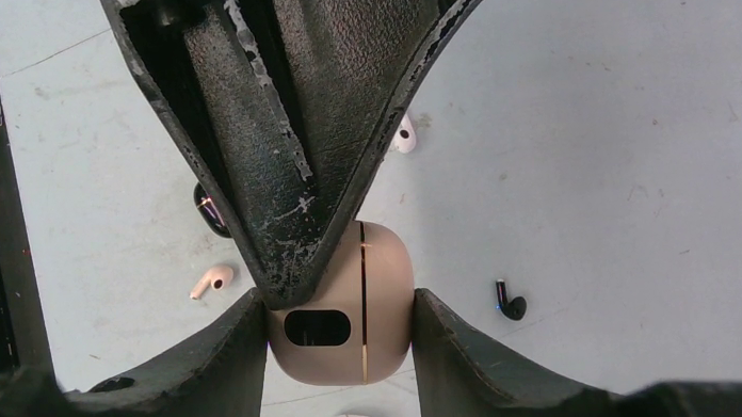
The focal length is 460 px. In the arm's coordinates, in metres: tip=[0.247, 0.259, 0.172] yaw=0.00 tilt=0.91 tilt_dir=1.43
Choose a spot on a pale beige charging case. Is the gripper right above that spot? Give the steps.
Pale beige charging case: pixel (339, 338)
Spot straight below the gripper: (339, 297)
Gap right in the image ≈ -0.003 m
Gap up in the image ≈ -0.010 m
Image right, in the arm's axes = (cos(yaw), sin(yaw)) = (cos(0.00), sin(0.00)) = (1.000, 0.000)
Image up, in the arm's axes = (-sin(yaw), cos(yaw)) = (0.000, 1.000)
Move = gap right × image right + gap up × image up = -0.003 × (1.000, 0.000) + (-0.010) × (0.000, 1.000) = (-0.003, -0.010) m
Goal = tip + move = (0.247, 0.259) + (-0.003, -0.010) = (0.244, 0.249) m
Length of the move = √((-0.003)² + (-0.010)²) = 0.010 m
Lined up (within 0.02 m)? 0.010 < 0.02, so yes
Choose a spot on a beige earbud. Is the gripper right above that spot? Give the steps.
Beige earbud: pixel (216, 278)
Spot straight below the gripper: (339, 297)
Gap right in the image ≈ -0.054 m
Gap up in the image ≈ -0.002 m
Image right, in the arm's axes = (cos(yaw), sin(yaw)) = (cos(0.00), sin(0.00)) = (1.000, 0.000)
Image up, in the arm's axes = (-sin(yaw), cos(yaw)) = (0.000, 1.000)
Move = gap right × image right + gap up × image up = -0.054 × (1.000, 0.000) + (-0.002) × (0.000, 1.000) = (-0.054, -0.002) m
Goal = tip + move = (0.247, 0.259) + (-0.054, -0.002) = (0.193, 0.257) m
Length of the move = √((-0.054)² + (-0.002)²) = 0.054 m
Lined up (within 0.02 m)? 0.054 ≥ 0.02, so no
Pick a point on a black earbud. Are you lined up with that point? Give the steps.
Black earbud: pixel (512, 306)
Spot straight below the gripper: (339, 297)
Gap right in the image ≈ 0.150 m
Gap up in the image ≈ -0.028 m
Image right, in the arm's axes = (cos(yaw), sin(yaw)) = (cos(0.00), sin(0.00)) = (1.000, 0.000)
Image up, in the arm's axes = (-sin(yaw), cos(yaw)) = (0.000, 1.000)
Move = gap right × image right + gap up × image up = 0.150 × (1.000, 0.000) + (-0.028) × (0.000, 1.000) = (0.150, -0.028) m
Goal = tip + move = (0.247, 0.259) + (0.150, -0.028) = (0.397, 0.231) m
Length of the move = √(0.150² + (-0.028)²) = 0.153 m
Lined up (within 0.02 m)? 0.153 ≥ 0.02, so no
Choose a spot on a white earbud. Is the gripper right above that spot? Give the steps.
White earbud: pixel (408, 140)
Spot straight below the gripper: (339, 297)
Gap right in the image ≈ 0.072 m
Gap up in the image ≈ 0.087 m
Image right, in the arm's axes = (cos(yaw), sin(yaw)) = (cos(0.00), sin(0.00)) = (1.000, 0.000)
Image up, in the arm's axes = (-sin(yaw), cos(yaw)) = (0.000, 1.000)
Move = gap right × image right + gap up × image up = 0.072 × (1.000, 0.000) + 0.087 × (0.000, 1.000) = (0.072, 0.087) m
Goal = tip + move = (0.247, 0.259) + (0.072, 0.087) = (0.319, 0.346) m
Length of the move = √(0.072² + 0.087²) = 0.113 m
Lined up (within 0.02 m)? 0.113 ≥ 0.02, so no
